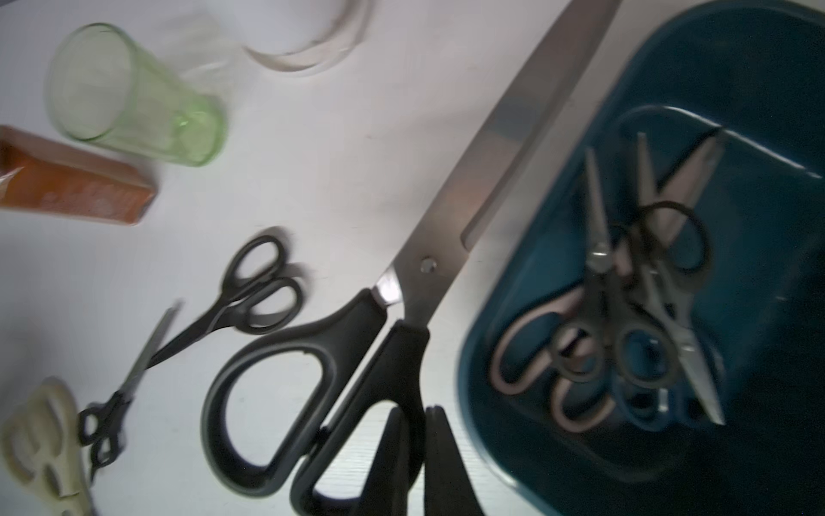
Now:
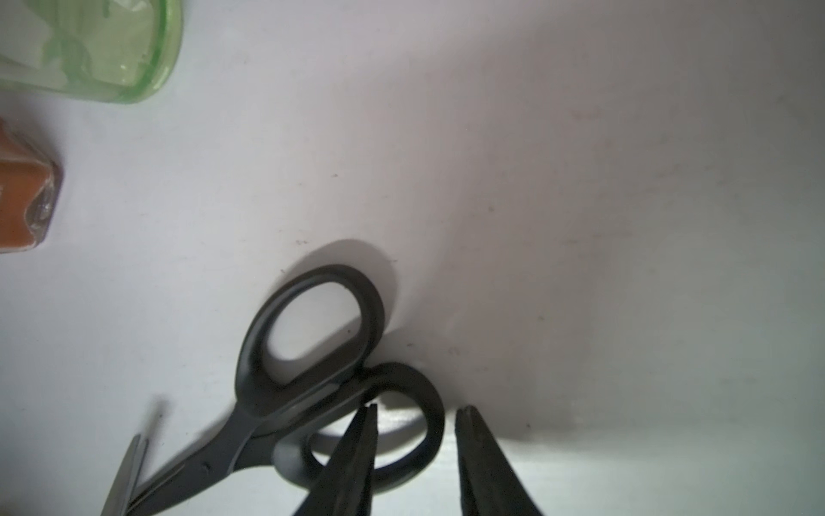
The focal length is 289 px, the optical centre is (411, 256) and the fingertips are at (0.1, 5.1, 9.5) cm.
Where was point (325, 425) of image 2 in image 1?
[255, 304]
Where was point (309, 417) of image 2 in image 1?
[249, 297]
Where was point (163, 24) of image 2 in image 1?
[218, 139]
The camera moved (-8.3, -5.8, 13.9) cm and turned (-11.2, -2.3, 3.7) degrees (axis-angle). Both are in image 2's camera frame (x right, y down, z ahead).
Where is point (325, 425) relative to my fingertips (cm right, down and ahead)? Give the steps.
Match in image 1: (255, 304)
Lens distortion: small
Corrected for the turn = (255, 304) rotated by (11.2, 2.3, -3.7) degrees = (274, 256)
Parallax in y = 256 − 425 = -169 px
Pixels from centre = 256 − 256 = 0 px
Depth = (focal length × move down − pixels from centre × move ahead) / parallax = (289 × (-5.8) − 0 × 13.9) / (-169) = (-1676.2 − 0) / (-169) = -1676.2 / (-169) = 9.9 cm
Right of the camera ≈ -3.0 cm
Down from the camera ≈ 5.4 cm
From the fingertips = (right, down, depth) − fingertips = (-3.0, 5.4, 9.9) − (0.1, 5.1, 9.5) = (-3.1, 0.3, 0.4) cm
If I closed now, would that point be between the fingertips? maybe
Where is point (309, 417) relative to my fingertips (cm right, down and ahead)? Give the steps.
Match in image 1: (249, 297)
Lens distortion: small
Corrected for the turn = (249, 297) rotated by (11.2, 2.3, -3.7) degrees = (267, 250)
Parallax in y = 250 − 417 = -167 px
Pixels from centre = 250 − 256 = -6 px
Depth = (focal length × move down − pixels from centre × move ahead) / parallax = (289 × (-5.8) − (-6) × 13.9) / (-167) = (-1676.2 − (-83.4)) / (-167) = -1592.8 / (-167) = 9.5 cm
Right of the camera ≈ -3.4 cm
Down from the camera ≈ 5.0 cm
From the fingertips = (right, down, depth) − fingertips = (-3.4, 5.0, 9.5) − (0.1, 5.1, 9.5) = (-3.5, -0.1, 0.0) cm
If I closed now, would that point be between the fingertips? maybe
